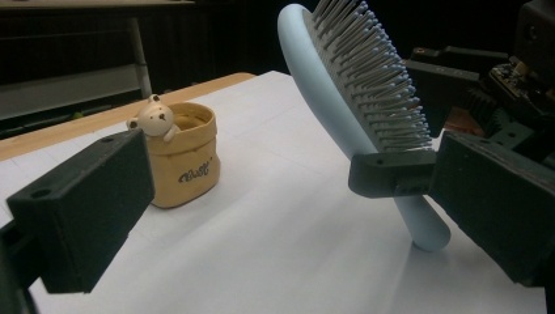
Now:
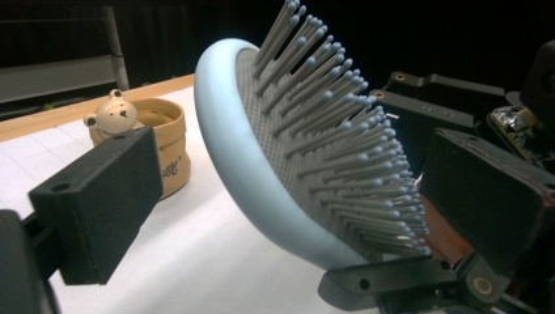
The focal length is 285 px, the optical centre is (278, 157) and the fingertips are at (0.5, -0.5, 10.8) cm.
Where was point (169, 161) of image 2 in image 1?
[201, 162]
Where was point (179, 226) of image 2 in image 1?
[212, 224]
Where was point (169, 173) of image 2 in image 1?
[201, 173]
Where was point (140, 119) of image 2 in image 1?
[175, 122]
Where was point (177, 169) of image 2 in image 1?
[208, 169]
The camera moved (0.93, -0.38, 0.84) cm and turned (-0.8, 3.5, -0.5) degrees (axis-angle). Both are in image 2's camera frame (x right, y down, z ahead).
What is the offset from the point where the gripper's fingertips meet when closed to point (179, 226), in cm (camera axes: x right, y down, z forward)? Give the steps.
Match in image 1: (212, 224)
Lens distortion: small
Without the rotation = (212, 224) rotated by (0.8, -3.5, 0.5) degrees = (193, 220)
Disparity in x = 193 − 179 = 14 px
Pixels from centre = 193 − 278 = -85 px
Depth = (focal length × move right − pixels from centre × move ahead) / disparity = (285 × 0.93 − (-85) × 0.84) / 14 = (265.05 − (-71.4)) / 14 = 336.45 / 14 = 24.0 cm
Right of the camera = (x − centre x) × depth / focal length = (179 − 278) × 24.0 / 285 = -8.3 cm
Down from the camera = (y − centre y) × depth / focal length = (226 − 157) × 24.0 / 285 = 5.8 cm
Offset = (right, down, depth) − fingertips = (-8.3, 5.8, 24.0) − (0.5, -0.5, 10.8) = (-8.8, 6.3, 13.2) cm
Between the fingers? no
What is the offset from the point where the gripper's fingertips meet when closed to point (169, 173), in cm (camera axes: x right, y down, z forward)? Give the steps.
Match in image 1: (201, 173)
Lens distortion: small
Without the rotation = (201, 173) rotated by (0.8, -3.5, 0.5) degrees = (182, 169)
Disparity in x = 182 − 169 = 13 px
Pixels from centre = 182 − 278 = -96 px
Depth = (focal length × move right − pixels from centre × move ahead) / disparity = (285 × 0.93 − (-96) × 0.84) / 13 = (265.05 − (-80.64)) / 13 = 345.69 / 13 = 26.6 cm
Right of the camera = (x − centre x) × depth / focal length = (169 − 278) × 26.6 / 285 = -10.2 cm
Down from the camera = (y − centre y) × depth / focal length = (173 − 157) × 26.6 / 285 = 1.5 cm
Offset = (right, down, depth) − fingertips = (-10.2, 1.5, 26.6) − (0.5, -0.5, 10.8) = (-10.7, 2.0, 15.8) cm
Between the fingers? no
